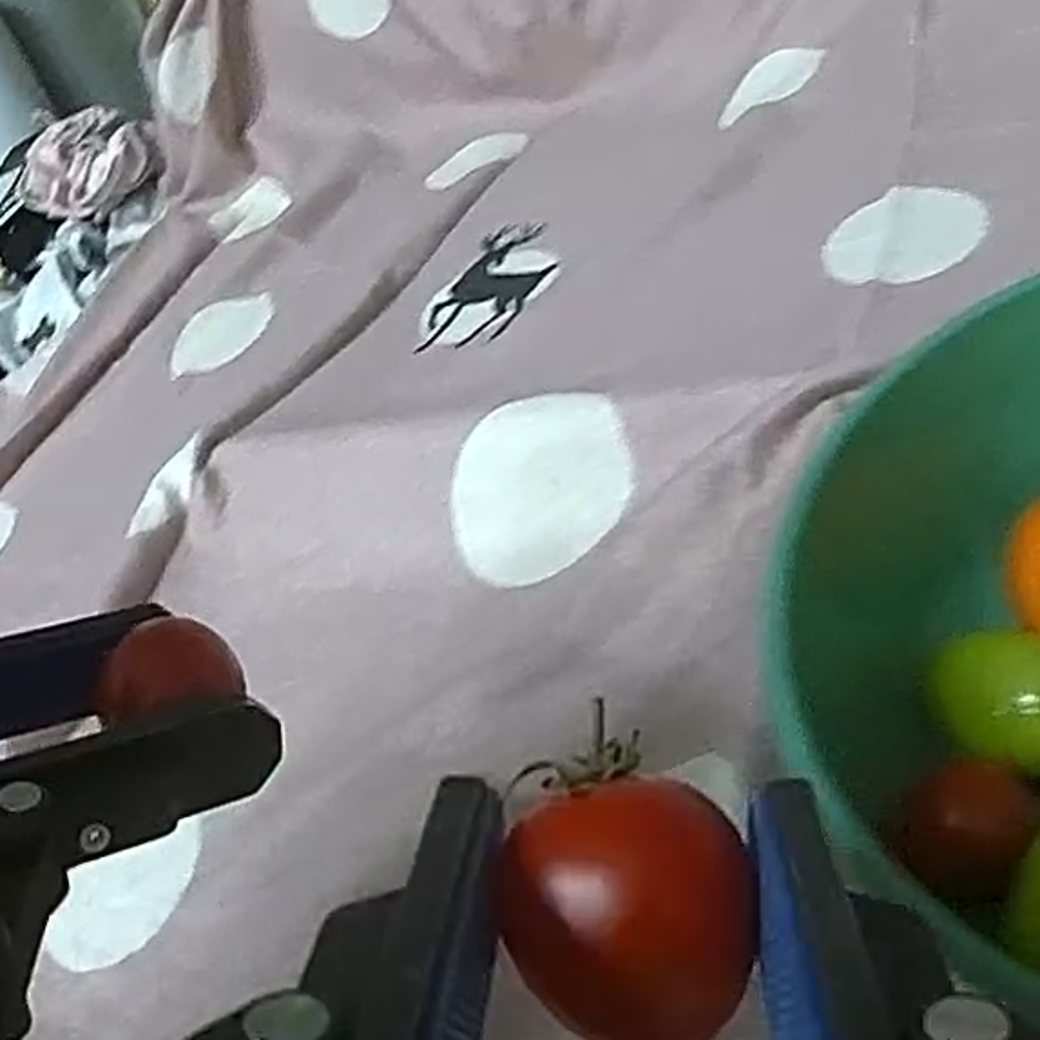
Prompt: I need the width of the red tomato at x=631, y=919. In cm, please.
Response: Around 3.0 cm across.

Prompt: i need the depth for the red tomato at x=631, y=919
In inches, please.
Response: I'd estimate 4.1 in.

